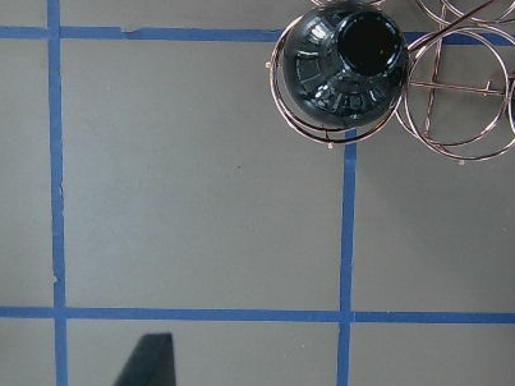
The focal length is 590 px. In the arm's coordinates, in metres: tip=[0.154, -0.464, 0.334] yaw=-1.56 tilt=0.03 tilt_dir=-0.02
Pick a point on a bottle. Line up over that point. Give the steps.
Bottle: at (345, 56)
Where the gripper would land: (322, 169)
Offset right in the picture: about 0.004 m
Offset up in the picture: about 0.081 m
Picture right, in the arm's axes = (cos(yaw), sin(yaw)) = (cos(-1.56), sin(-1.56)) = (0.011, -1.000)
Picture up, in the arm's axes = (-sin(yaw), cos(yaw)) = (1.000, 0.011)
Move = offset right * picture right + offset up * picture up = 0.004 * (0.011, -1.000) + 0.081 * (1.000, 0.011) = (0.081, -0.003) m
New position = tip + move = (0.154, -0.464) + (0.081, -0.003) = (0.235, -0.467) m
Length of the move = sqrt(0.081^2 + (-0.003)^2) = 0.081 m
Lined up already (within 0.02 m)? 0.081 >= 0.02, so no
